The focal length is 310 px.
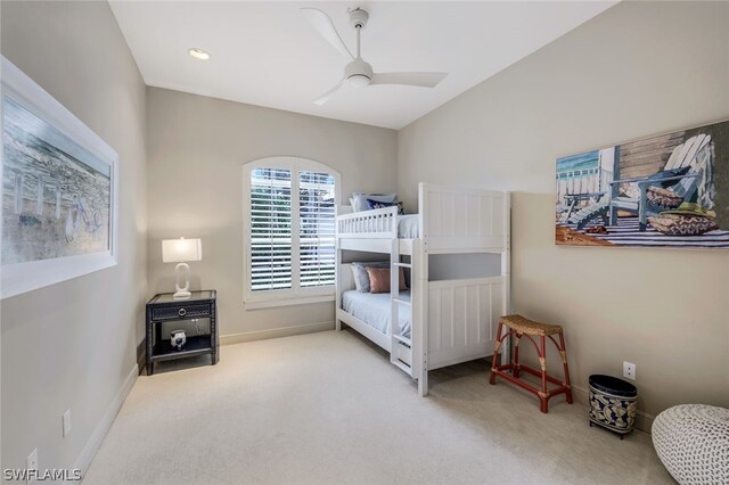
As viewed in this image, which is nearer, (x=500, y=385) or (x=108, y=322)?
(x=108, y=322)

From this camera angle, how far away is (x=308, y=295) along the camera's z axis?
4.08 metres

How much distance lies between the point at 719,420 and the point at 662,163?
1.43m

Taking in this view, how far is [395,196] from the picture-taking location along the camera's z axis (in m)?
4.36

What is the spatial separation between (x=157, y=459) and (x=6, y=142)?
1.77 meters

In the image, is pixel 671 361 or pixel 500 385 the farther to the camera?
pixel 500 385

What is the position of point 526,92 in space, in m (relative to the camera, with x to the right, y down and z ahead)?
(1.45, -1.34, 2.77)

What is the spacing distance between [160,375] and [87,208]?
6.27 feet

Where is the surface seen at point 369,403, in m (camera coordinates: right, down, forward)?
(0.04, 1.25, 2.40)

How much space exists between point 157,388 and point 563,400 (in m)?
3.34

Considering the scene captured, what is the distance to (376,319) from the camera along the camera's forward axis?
10.4ft

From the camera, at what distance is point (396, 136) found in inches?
188

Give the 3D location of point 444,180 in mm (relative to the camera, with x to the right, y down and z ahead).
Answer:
(989, -765, 3811)

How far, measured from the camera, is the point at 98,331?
1.93m

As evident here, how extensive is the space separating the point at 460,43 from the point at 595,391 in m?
2.78

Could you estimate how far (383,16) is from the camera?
2.25 m

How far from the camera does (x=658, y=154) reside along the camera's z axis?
1.94 metres

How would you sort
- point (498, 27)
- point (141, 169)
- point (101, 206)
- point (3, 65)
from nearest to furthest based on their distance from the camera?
point (3, 65) < point (101, 206) < point (498, 27) < point (141, 169)

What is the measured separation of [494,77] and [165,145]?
3529 millimetres

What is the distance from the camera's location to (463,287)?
2.72 meters

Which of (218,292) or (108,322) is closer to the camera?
(108,322)

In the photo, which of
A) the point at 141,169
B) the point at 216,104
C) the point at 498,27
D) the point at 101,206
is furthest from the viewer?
the point at 216,104

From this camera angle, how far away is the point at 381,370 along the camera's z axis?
2.98 m
